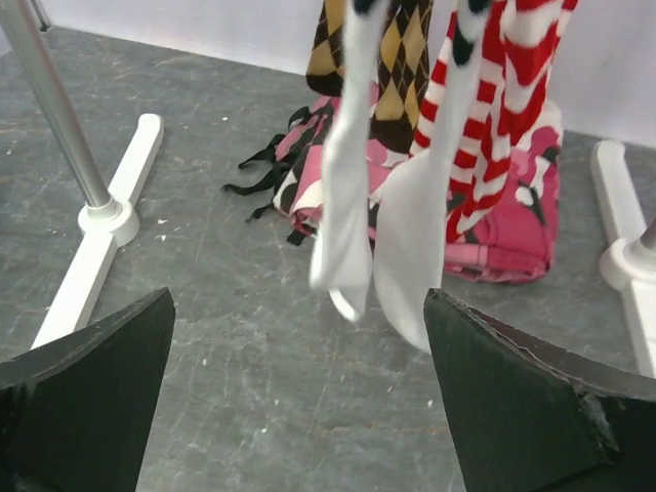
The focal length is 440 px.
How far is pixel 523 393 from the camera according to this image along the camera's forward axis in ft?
0.279

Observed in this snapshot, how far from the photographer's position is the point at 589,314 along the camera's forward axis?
16.52 inches

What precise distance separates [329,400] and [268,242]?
18.0 cm

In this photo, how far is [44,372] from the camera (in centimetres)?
7.6

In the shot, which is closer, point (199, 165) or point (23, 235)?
point (23, 235)

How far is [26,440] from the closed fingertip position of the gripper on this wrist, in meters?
0.091

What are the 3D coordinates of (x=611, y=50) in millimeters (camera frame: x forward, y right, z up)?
(552, 342, 236)

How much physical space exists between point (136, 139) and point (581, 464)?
0.579m

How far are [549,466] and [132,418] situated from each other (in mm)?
93

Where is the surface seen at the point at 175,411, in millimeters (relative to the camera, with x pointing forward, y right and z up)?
(349, -123, -133)

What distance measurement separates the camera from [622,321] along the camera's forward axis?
416mm

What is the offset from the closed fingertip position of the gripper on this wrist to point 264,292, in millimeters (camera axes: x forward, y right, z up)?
(277, -51, -28)

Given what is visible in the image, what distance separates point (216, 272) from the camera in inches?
17.33

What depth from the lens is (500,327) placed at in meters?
0.109

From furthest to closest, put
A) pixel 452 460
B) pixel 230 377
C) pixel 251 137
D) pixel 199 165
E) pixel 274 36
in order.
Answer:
pixel 274 36 > pixel 251 137 > pixel 199 165 > pixel 230 377 > pixel 452 460

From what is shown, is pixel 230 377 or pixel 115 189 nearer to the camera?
pixel 230 377

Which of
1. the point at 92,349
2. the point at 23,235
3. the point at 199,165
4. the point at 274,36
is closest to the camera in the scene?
the point at 92,349

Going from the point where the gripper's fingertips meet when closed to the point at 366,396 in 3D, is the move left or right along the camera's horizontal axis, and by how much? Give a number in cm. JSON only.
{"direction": "right", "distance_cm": 4.1}

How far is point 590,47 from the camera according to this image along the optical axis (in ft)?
1.826

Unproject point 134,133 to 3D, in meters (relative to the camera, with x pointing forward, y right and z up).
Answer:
(0.554, -0.248, 0.144)

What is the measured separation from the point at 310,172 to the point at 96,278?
0.235m

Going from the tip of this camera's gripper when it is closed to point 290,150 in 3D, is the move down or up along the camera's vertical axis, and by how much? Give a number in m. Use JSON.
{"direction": "up", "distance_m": 0.133}

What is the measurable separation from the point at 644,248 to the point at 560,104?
28.0cm

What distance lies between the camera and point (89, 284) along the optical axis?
40.1 cm

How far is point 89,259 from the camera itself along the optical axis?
0.420 metres

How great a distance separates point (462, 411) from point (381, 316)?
0.975 feet

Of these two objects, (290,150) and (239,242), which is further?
(290,150)
